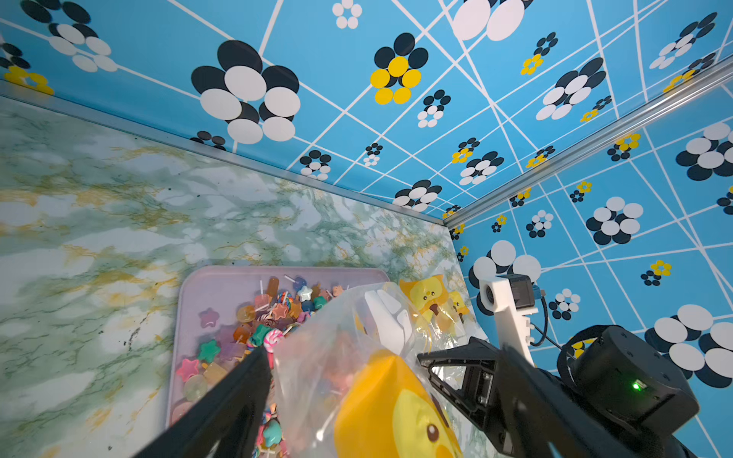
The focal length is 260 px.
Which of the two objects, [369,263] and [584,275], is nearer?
[369,263]

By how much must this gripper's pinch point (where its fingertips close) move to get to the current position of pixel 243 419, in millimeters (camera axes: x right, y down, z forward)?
(-46, 14, -9)

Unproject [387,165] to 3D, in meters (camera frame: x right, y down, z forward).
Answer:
(0.022, -0.117, 0.637)

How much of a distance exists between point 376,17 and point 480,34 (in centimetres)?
17.0

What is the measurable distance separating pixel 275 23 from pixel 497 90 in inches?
16.08

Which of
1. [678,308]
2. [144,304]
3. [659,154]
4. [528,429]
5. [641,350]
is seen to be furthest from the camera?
[659,154]

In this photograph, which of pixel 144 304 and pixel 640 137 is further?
pixel 640 137

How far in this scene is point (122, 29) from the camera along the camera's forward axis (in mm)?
299

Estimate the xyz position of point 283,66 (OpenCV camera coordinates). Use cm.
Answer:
(-14.1, -20.5, 37.8)

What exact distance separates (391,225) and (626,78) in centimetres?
60.0

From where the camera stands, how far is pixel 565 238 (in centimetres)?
72.7

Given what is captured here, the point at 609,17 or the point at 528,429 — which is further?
the point at 609,17

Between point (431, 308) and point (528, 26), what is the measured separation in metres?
0.498

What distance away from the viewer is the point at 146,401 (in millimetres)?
273

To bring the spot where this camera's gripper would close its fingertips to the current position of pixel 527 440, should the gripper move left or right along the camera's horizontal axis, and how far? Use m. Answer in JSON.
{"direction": "right", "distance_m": 0.041}

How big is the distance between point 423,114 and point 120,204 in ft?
1.631

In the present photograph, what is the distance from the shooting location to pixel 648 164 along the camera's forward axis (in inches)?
24.70

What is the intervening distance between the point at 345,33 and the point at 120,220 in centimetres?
37.0

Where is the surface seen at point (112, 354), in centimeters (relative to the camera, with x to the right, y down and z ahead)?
(-28.1, 13.8, 27.0)

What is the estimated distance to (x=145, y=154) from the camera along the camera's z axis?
369mm

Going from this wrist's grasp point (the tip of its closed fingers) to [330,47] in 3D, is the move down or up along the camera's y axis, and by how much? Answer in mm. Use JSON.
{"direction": "up", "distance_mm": 277}

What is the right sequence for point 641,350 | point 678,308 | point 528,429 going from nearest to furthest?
point 528,429 → point 641,350 → point 678,308

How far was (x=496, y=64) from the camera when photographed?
45.5cm

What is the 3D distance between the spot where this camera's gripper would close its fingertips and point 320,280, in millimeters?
401

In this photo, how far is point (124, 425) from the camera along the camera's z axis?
0.257 meters

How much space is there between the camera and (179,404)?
285mm

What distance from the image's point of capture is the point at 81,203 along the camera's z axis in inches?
11.85
